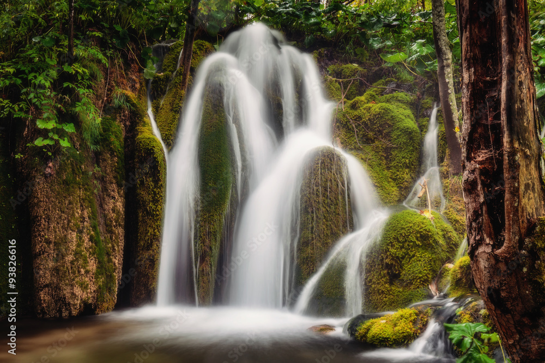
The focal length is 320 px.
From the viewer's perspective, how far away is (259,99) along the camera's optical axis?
28.0 ft

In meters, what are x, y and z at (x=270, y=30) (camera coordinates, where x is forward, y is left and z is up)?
(10.08, 0.06, 4.70)

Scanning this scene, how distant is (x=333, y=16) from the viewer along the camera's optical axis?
852cm

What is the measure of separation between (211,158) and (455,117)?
440 centimetres

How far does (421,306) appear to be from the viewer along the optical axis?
411 cm

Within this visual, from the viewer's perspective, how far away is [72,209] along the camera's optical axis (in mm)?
5242

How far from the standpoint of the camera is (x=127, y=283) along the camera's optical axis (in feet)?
20.0

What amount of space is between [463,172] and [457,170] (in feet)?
14.0

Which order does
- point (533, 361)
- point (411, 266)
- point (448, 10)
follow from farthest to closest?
point (448, 10) > point (411, 266) > point (533, 361)

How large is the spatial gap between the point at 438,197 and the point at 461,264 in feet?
8.07

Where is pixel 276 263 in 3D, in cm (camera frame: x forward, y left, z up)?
(601, -7, -152)

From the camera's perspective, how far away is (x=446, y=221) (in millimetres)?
5742

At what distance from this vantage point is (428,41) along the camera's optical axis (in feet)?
20.1

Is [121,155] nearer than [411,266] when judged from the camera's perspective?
No

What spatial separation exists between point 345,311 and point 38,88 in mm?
6089

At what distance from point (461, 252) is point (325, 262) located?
6.85ft

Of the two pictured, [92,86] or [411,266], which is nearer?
[411,266]

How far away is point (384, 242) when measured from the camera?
510cm

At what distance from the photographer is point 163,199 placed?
20.6 feet

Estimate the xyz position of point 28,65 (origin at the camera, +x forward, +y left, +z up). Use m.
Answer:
(5.27, 3.97, 1.89)

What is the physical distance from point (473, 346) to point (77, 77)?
6.67 meters

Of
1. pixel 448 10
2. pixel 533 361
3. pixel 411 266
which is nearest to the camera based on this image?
pixel 533 361

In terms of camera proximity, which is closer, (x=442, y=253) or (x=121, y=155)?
(x=442, y=253)
